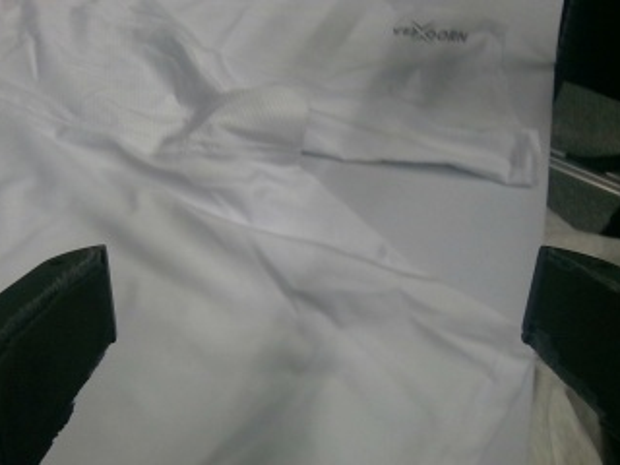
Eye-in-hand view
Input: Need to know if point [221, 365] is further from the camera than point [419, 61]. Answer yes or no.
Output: no
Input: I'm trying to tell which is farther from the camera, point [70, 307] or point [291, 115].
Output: point [291, 115]
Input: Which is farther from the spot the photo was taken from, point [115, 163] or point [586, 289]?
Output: point [115, 163]
